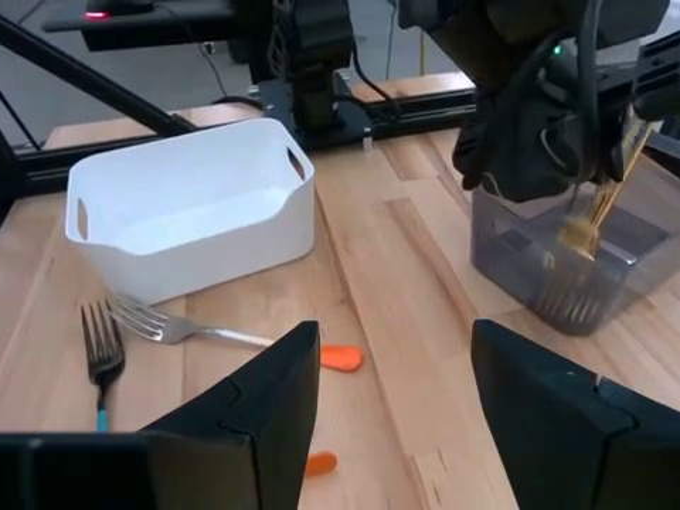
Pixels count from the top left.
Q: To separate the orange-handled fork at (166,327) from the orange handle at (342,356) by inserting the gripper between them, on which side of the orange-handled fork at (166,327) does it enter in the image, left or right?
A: right
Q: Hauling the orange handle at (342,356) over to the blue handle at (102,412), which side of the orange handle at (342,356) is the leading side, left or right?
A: left
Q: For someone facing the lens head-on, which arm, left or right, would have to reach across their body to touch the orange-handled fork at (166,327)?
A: left
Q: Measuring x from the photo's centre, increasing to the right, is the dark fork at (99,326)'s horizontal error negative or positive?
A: negative
